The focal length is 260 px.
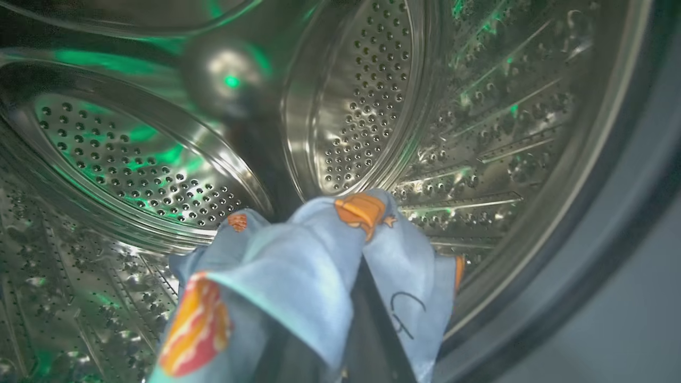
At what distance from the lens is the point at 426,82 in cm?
29.6

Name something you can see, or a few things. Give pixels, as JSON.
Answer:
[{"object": "perforated steel drum", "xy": [362, 106]}, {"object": "clothes", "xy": [298, 276]}]

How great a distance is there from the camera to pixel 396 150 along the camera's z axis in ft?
1.083

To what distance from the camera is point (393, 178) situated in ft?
1.082
